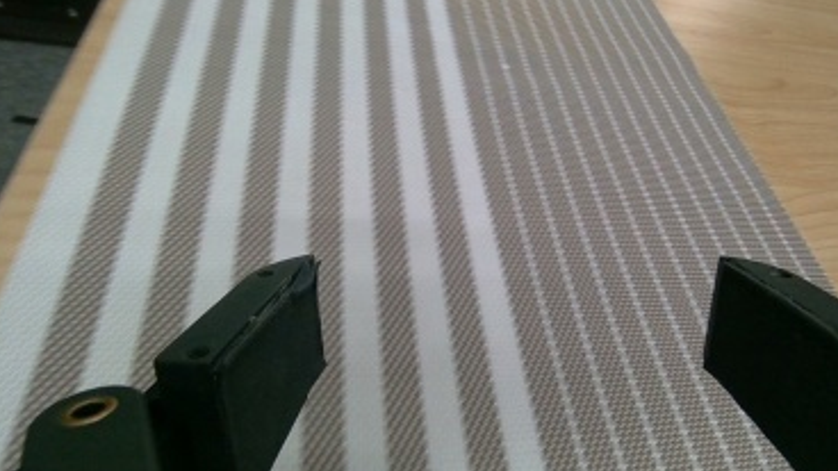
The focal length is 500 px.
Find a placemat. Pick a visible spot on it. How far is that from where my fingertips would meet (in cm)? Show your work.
Where the fingertips would meet: at (513, 287), depth ≈ 11.4 cm
Placemat: at (458, 135), depth ≈ 21.6 cm
Forward = object depth − fingertip depth = 21.6 − 11.4 = 10.2 cm
Right of the fingertips ≈ -1.5 cm
Down from the fingertips ≈ -6.0 cm
Total distance = √(forward² + right² + down²) = √(10.2² + (-1.5)² + (-6.0)²) = 11.9 cm
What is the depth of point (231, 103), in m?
0.197
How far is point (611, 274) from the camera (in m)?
0.191
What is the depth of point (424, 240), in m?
0.180
